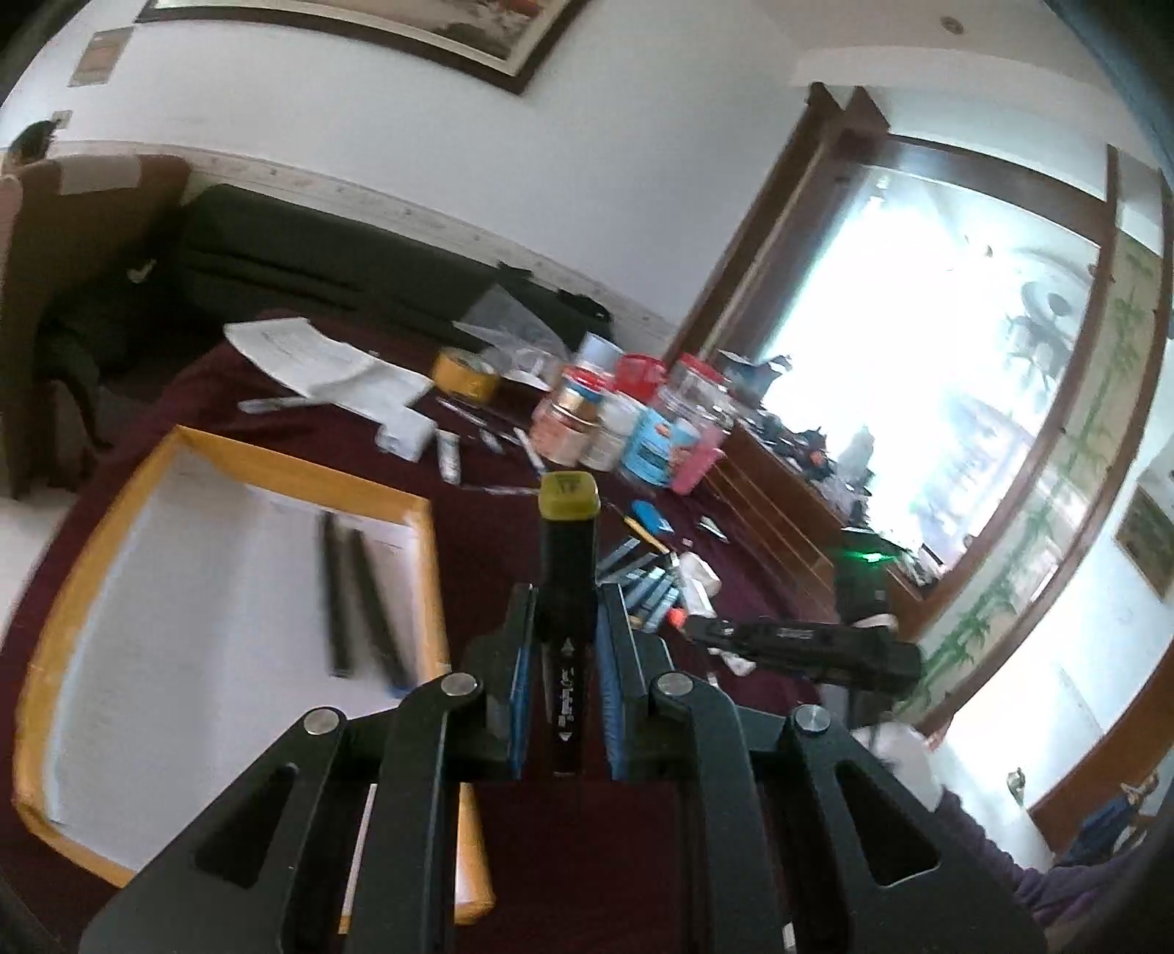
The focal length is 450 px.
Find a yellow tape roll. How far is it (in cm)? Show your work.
Position in the image: (467, 376)
Edges: (435, 364), (496, 385)
Apparent span = √((496 - 435)² + (385 - 364)²) = 65 px
True span ≈ 10.4 cm
Depth = focal length · true span / apparent span = 450 · 10.4 / 65 = 72.0 cm
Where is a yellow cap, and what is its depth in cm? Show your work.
Position in the image: (569, 494)
Edges: (538, 496), (598, 496)
Apparent span = 598 - 538 = 60 px
True span ≈ 1.4 cm
Depth = focal length · true span / apparent span = 450 · 1.4 / 60 = 10.5 cm
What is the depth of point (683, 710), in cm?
6.8
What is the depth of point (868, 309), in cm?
130.4
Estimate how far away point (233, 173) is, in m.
1.039
